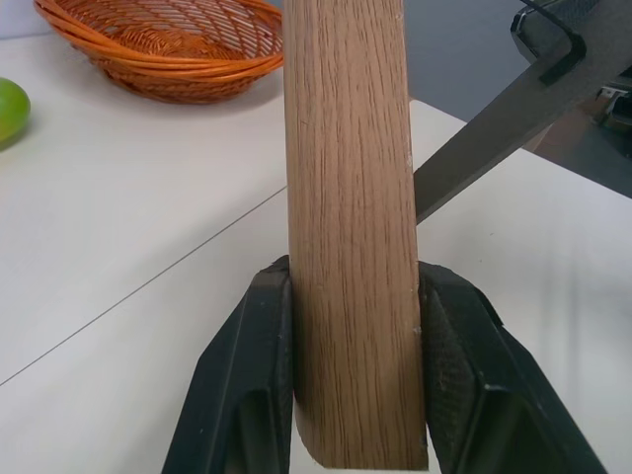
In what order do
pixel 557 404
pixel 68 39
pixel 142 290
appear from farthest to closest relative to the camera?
pixel 68 39 > pixel 142 290 > pixel 557 404

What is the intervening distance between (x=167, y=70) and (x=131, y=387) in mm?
285

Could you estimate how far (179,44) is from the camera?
0.525 metres

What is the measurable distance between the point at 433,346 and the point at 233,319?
0.039 metres

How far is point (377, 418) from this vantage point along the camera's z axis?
0.080 meters

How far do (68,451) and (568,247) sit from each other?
466 millimetres

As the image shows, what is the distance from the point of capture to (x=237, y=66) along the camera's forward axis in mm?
381

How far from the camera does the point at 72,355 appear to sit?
215 millimetres

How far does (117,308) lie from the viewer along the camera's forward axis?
9.47 inches

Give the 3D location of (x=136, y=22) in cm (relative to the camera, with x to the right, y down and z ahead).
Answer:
(-24.4, -29.9, 52.8)

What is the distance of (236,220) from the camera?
1.062 ft

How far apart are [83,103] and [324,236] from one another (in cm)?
40.5

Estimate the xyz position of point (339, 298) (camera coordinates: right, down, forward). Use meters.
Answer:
(0.005, 0.013, 0.082)

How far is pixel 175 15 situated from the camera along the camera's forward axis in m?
0.556

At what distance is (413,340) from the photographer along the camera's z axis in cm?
8.1

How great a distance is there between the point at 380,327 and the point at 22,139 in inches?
14.90

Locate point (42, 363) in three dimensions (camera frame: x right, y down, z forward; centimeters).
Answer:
(-14.7, 6.8, 20.8)

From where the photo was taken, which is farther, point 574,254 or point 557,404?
point 574,254

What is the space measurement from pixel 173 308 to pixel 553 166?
555 millimetres

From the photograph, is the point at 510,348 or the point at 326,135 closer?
the point at 510,348

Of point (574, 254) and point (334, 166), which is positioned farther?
point (574, 254)

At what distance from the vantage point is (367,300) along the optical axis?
0.082 m

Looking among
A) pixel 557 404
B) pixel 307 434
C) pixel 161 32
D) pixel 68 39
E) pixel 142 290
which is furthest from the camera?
pixel 161 32
